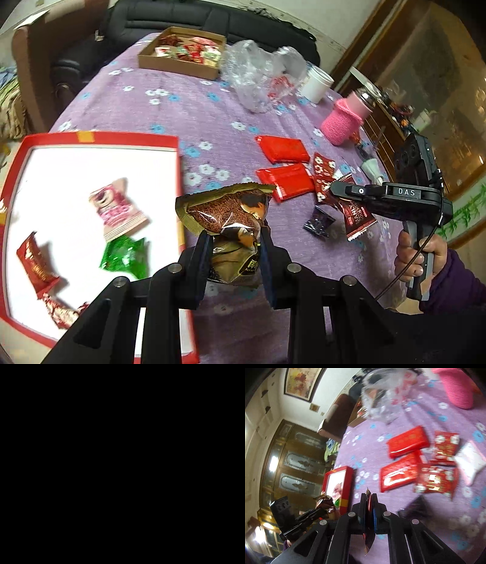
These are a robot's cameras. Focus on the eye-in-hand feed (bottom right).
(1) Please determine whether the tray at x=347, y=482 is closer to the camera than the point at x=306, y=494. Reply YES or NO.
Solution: YES.
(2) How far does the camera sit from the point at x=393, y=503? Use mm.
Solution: Maybe 186 mm.
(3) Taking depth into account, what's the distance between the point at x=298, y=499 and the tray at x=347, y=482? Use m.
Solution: It comes to 3.052 m.
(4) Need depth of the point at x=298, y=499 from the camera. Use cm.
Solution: Maybe 225.6 cm.
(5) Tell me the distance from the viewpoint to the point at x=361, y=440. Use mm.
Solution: 367 mm or so.
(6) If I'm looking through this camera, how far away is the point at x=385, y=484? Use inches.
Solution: Approximately 7.9 in.
